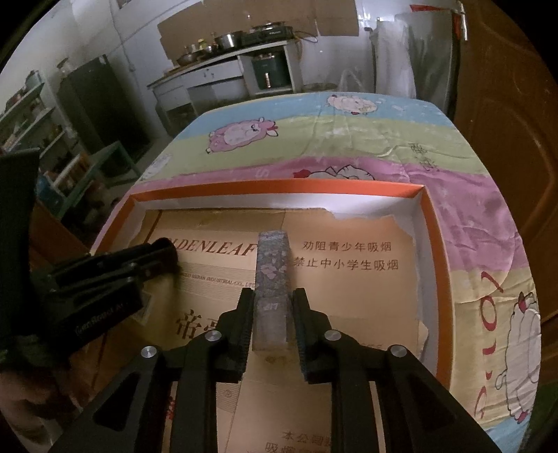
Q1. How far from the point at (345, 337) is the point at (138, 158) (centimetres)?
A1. roughly 273.8 centimetres

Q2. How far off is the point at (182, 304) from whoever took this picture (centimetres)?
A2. It's about 15.0 centimetres away.

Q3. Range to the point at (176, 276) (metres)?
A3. Its depth is about 0.167 metres.

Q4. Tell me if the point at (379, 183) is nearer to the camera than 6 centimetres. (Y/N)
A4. N

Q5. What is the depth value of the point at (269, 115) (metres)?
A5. Roughly 0.326 metres.

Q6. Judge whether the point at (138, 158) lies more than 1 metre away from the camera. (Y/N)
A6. Y

